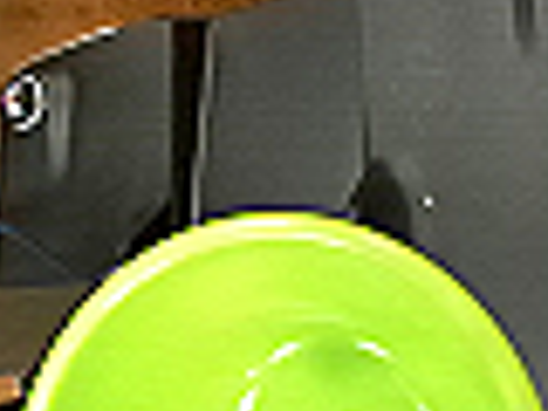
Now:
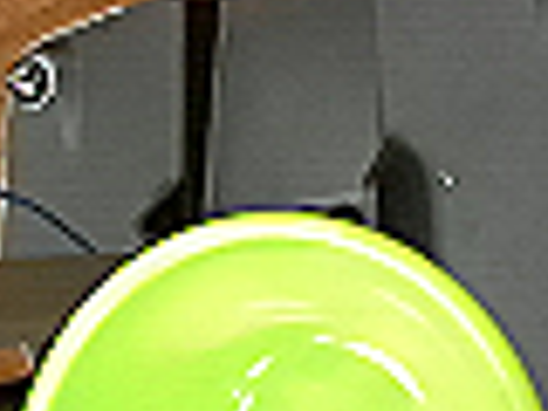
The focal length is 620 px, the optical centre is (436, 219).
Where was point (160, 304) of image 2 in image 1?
on the gripper
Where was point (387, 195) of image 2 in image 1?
hidden
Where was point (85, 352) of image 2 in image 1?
on the gripper
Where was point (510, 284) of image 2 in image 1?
hidden
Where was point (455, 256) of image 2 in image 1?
hidden
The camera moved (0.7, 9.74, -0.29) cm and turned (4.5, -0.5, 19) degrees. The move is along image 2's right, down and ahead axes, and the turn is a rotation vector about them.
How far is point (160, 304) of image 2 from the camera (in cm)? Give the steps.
Match in image 1: it moves with the camera, so can't triangulate
Depth by eye ≈ 13.9 cm
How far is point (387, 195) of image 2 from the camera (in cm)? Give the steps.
Match in image 1: hidden, so can't triangulate
Depth by eye ≈ 43.3 cm
